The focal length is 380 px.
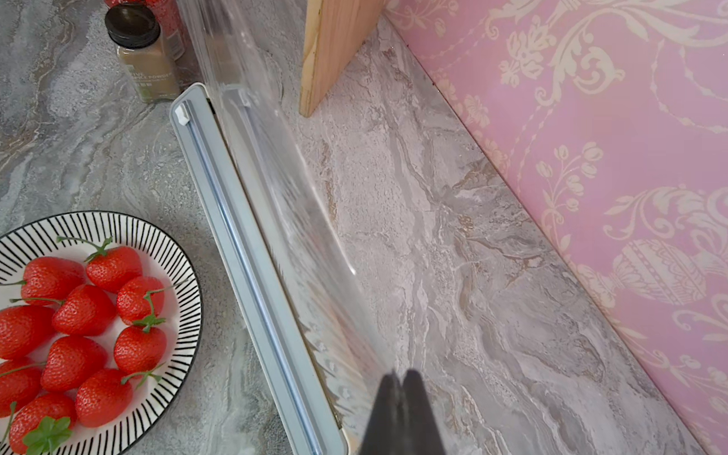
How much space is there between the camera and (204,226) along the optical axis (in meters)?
0.433

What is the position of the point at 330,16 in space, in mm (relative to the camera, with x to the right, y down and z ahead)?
(-32, -193, 353)

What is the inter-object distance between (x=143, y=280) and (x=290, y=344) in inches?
6.13

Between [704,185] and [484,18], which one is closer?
[704,185]

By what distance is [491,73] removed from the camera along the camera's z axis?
464 millimetres

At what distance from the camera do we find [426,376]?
0.440 m

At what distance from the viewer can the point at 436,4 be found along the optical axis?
486mm

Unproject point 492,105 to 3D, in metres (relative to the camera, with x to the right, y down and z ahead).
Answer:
(0.176, -0.156, 0.492)

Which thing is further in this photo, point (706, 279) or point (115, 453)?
point (706, 279)

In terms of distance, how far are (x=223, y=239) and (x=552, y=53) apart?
1.239 ft

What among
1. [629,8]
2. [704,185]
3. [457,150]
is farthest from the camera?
[457,150]

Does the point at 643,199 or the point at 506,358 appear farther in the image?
the point at 506,358

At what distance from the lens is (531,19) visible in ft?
1.254

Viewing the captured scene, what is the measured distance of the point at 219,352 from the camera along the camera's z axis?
0.406m

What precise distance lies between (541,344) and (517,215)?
157mm

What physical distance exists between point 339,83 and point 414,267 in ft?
0.838

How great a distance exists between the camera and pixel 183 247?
42.4 cm

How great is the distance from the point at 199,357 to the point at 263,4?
1.416 ft

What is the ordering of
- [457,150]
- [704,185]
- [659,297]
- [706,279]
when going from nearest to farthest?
[704,185]
[706,279]
[659,297]
[457,150]

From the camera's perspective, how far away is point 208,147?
13.33 inches

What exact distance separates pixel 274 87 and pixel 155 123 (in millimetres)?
143

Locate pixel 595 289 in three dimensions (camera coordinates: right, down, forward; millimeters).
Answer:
(316, 77, 505)

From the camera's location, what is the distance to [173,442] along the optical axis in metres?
0.380
